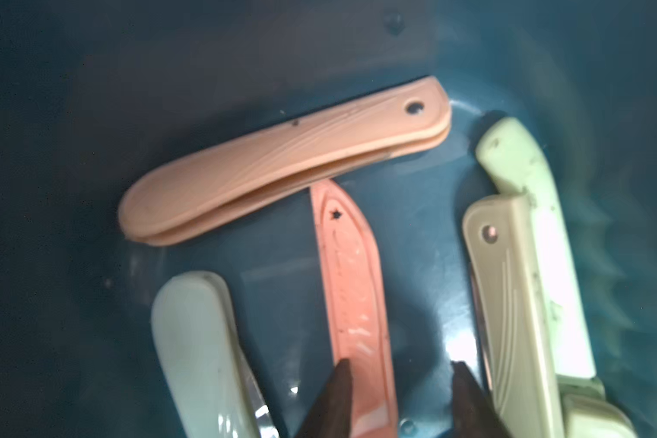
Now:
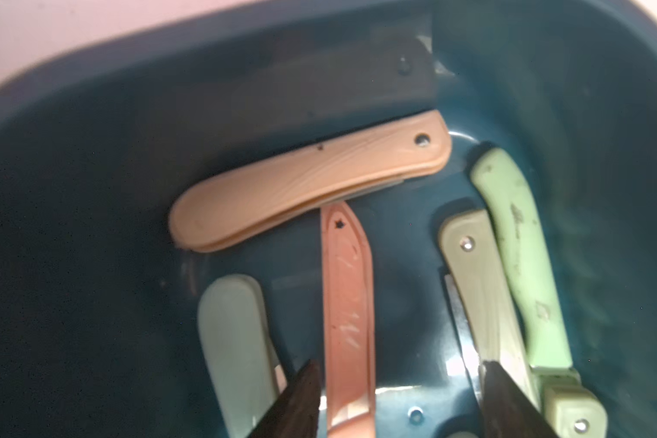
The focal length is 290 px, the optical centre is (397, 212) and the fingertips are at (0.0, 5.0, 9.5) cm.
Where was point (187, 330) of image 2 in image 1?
[140, 337]
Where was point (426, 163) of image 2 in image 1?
[420, 133]
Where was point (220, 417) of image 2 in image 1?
[183, 434]
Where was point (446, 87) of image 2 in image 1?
[444, 50]
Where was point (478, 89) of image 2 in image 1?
[482, 50]
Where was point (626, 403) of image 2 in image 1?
out of view
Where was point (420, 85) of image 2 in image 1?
[413, 47]
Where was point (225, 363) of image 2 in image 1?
[186, 375]
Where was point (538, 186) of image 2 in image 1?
[554, 165]
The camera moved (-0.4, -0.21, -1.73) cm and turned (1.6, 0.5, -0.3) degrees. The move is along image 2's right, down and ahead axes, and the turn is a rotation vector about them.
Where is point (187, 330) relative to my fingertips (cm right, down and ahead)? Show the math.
In image 1: (140, 337)
Lens distortion: small
Without the rotation = (140, 337) rotated by (-1.6, -0.5, 0.3) degrees = (131, 346)
Shift in x = 131 - 187 = -56 px
Pixels from centre = 131 - 397 = -266 px
Depth = (focal length * move right - pixels from centre * move ahead) / shift = (290 * (-0.4) - (-266) * (-1.73)) / (-56) = (-116 - 460.18) / (-56) = -576.18 / (-56) = 10.3 cm
Right of the camera ≈ -7.5 cm
Down from the camera ≈ 3.9 cm
From the fingertips = (right, down, depth) - fingertips = (-7.5, 3.9, 10.3) - (0.0, 5.0, 9.5) = (-7.5, -1.1, 0.8) cm
Between the fingers? no
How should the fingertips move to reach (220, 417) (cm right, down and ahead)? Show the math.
In image 1: (183, 434)
Lens distortion: small
Without the rotation = (183, 434) rotated by (-1.6, -0.5, 0.3) degrees = (173, 447)
Shift in x = 173 - 220 = -47 px
Pixels from centre = 173 - 397 = -224 px
Depth = (focal length * move right - pixels from centre * move ahead) / shift = (290 * (-0.4) - (-224) * (-1.73)) / (-47) = (-116 - 387.52) / (-47) = -503.52 / (-47) = 10.7 cm
Right of the camera ≈ -6.6 cm
Down from the camera ≈ 7.1 cm
From the fingertips = (right, down, depth) - fingertips = (-6.6, 7.1, 10.7) - (0.0, 5.0, 9.5) = (-6.6, 2.1, 1.2) cm
Between the fingers? no
